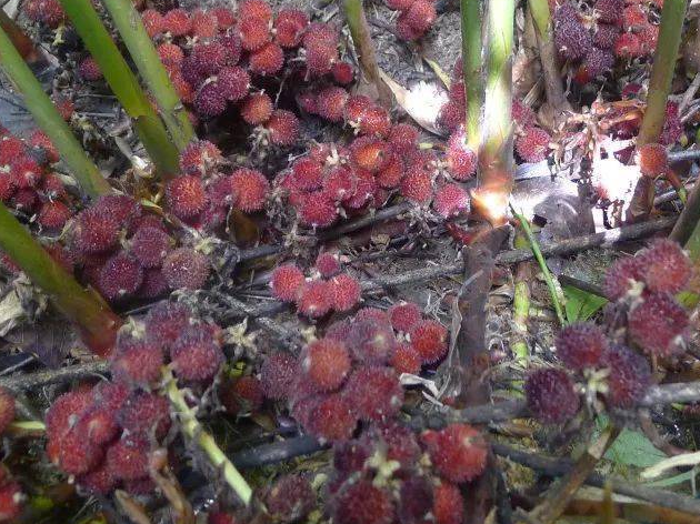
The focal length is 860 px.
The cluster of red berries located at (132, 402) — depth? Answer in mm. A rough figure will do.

276mm from the camera.

